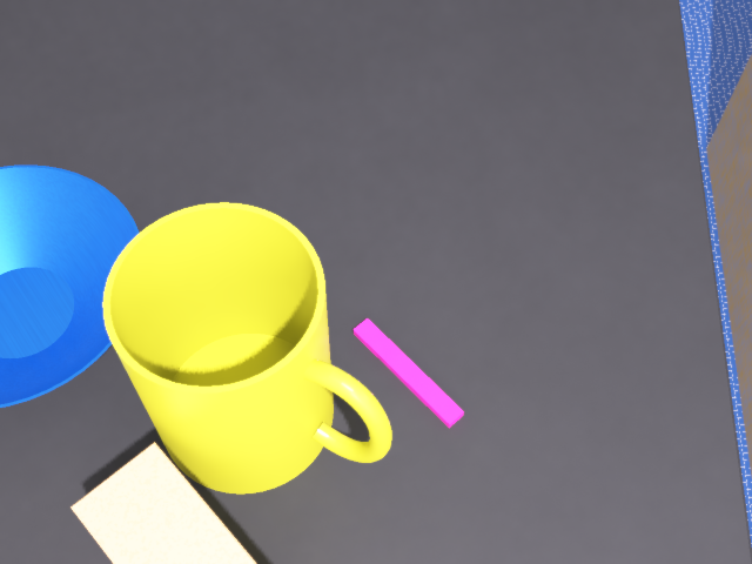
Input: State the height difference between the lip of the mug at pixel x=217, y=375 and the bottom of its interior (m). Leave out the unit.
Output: 0.12
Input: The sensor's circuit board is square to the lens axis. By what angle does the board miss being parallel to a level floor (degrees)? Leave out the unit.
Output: 31
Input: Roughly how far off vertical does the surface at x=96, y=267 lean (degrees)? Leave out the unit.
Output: 53
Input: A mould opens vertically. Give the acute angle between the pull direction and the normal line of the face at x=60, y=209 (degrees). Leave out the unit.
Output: 39
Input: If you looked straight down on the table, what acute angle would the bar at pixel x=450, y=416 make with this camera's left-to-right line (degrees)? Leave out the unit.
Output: 48
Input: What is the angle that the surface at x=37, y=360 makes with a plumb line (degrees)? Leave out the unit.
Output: 55
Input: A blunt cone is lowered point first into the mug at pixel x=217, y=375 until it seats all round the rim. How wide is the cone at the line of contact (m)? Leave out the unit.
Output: 0.09
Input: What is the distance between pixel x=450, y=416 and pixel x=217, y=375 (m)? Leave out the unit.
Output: 0.13
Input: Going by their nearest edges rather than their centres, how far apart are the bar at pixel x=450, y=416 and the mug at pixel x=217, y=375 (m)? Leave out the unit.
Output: 0.03
